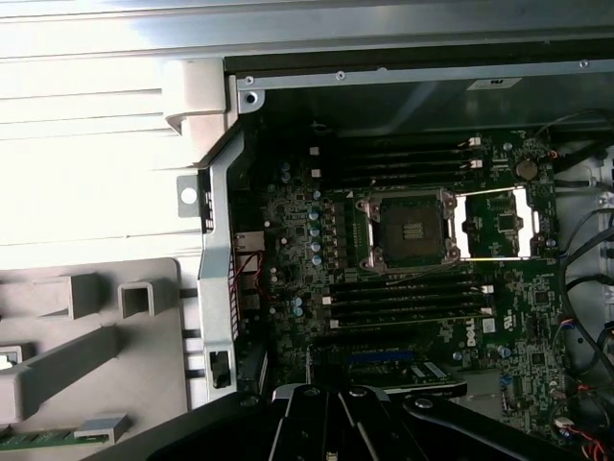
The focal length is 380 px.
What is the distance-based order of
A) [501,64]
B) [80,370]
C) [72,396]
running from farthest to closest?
[72,396] > [80,370] > [501,64]

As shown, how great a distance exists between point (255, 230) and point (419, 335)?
0.183 m

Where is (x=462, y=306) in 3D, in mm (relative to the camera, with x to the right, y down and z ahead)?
(148, 65, 355)

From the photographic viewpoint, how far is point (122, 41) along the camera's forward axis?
370mm

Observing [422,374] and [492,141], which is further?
[492,141]

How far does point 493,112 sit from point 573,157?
12.6 centimetres

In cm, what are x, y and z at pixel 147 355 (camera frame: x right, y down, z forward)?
(-15.2, 11.4, 36.5)

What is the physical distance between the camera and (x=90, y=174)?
0.369 m

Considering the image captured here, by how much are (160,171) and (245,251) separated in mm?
127

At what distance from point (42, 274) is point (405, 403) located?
1.249 feet

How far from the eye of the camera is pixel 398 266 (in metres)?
0.357

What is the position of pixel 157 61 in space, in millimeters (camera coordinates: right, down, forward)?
(-145, -172, 370)

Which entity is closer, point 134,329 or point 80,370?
point 80,370

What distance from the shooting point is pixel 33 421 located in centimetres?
35.9

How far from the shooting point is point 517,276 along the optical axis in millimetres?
362

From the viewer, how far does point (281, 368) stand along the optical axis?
0.354m

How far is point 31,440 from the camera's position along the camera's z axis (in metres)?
0.348

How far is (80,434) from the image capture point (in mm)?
339

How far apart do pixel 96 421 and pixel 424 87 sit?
40.3cm

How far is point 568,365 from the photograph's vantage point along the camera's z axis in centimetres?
36.1

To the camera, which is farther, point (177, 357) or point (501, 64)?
point (177, 357)

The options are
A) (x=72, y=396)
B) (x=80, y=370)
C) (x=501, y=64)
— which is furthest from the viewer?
(x=72, y=396)

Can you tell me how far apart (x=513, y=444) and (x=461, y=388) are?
0.757 feet
